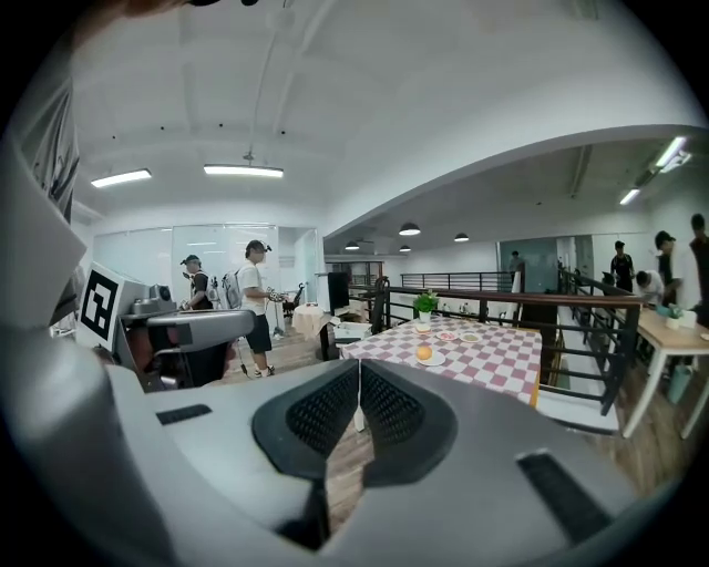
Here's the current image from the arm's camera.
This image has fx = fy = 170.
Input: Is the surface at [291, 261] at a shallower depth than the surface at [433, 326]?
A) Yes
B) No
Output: B) No
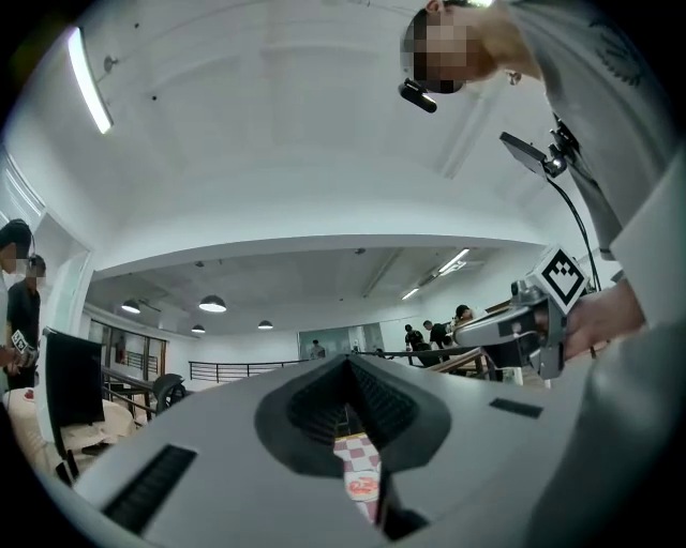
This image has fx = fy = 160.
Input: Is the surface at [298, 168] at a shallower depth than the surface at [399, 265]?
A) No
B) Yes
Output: B) Yes
